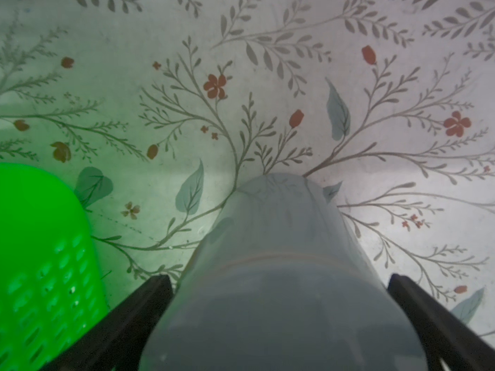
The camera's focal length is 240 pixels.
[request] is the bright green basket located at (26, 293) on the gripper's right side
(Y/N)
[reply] N
